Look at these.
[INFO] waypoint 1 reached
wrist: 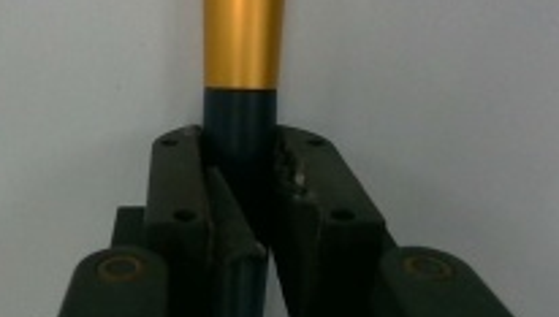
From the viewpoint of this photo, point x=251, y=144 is 93 millimetres away.
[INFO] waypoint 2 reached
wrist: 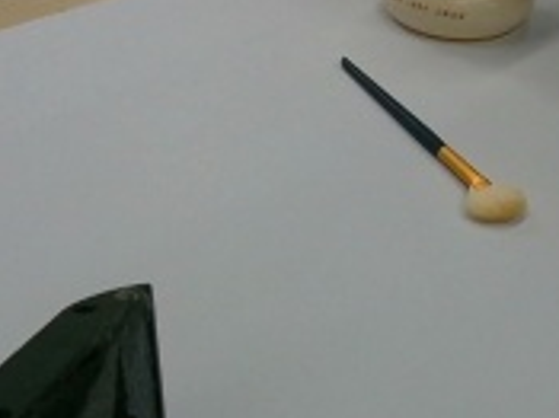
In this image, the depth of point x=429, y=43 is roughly 448 millimetres.
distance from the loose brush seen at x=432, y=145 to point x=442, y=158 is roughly 11 millimetres
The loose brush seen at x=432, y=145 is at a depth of 351 millimetres.
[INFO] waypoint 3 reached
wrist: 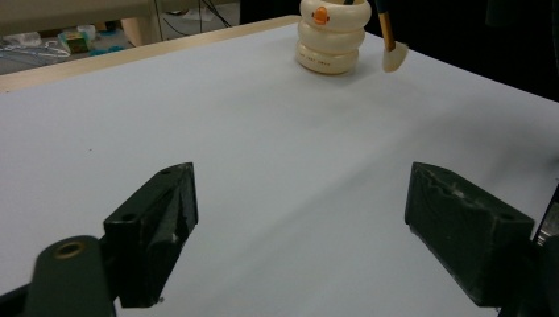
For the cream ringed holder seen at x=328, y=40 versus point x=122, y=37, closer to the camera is the cream ringed holder seen at x=328, y=40.
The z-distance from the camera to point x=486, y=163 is 327 millimetres.
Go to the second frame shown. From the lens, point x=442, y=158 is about 342 millimetres away.
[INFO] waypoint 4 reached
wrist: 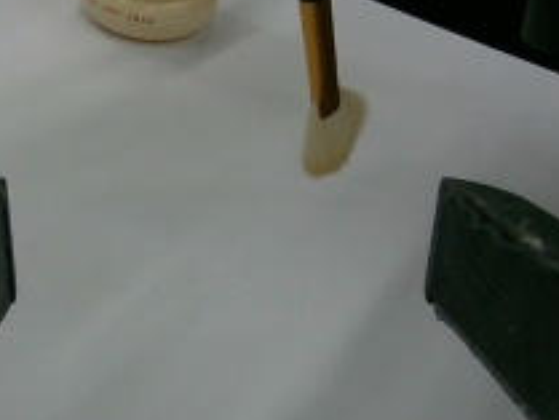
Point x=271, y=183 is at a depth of 327 millimetres.
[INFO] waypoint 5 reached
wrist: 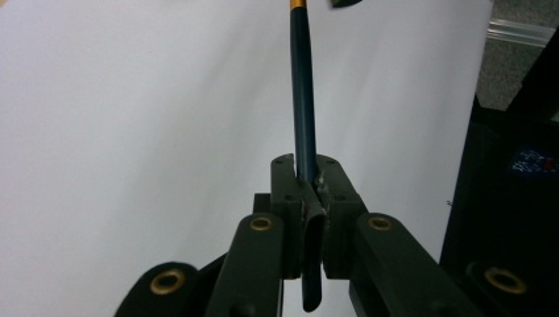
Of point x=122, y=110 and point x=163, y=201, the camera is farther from point x=122, y=110.
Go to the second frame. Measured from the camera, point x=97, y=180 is 342 millimetres away.
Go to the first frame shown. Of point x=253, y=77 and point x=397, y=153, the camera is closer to point x=253, y=77.
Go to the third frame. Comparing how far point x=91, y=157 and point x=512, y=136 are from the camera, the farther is point x=512, y=136.
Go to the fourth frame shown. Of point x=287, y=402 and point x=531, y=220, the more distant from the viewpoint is point x=287, y=402.
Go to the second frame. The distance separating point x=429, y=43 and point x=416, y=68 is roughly 36 millimetres.
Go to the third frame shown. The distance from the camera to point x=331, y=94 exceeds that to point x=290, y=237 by 172 millimetres.
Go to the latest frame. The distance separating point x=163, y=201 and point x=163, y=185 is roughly 13 millimetres.
